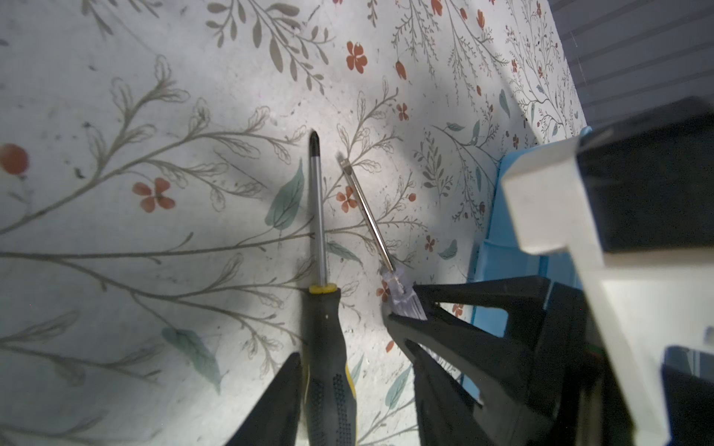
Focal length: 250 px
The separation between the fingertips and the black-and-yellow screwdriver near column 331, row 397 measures 0.03 meters.
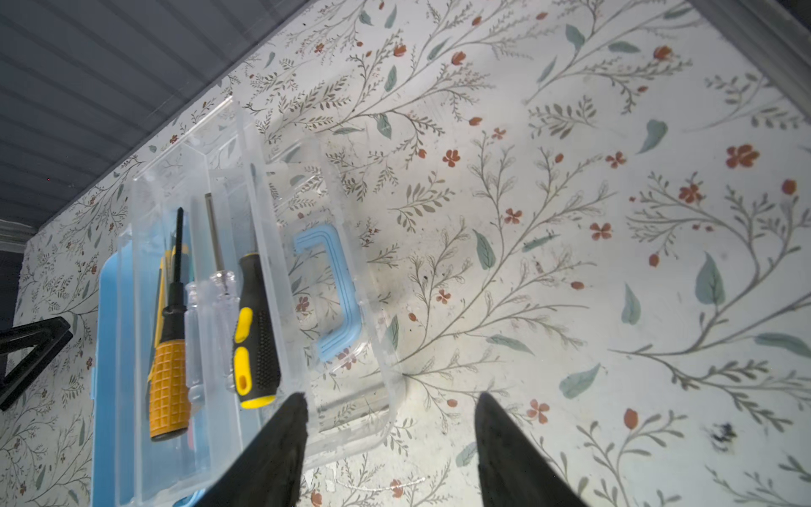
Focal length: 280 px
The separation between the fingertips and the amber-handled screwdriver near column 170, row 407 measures 0.17 meters.
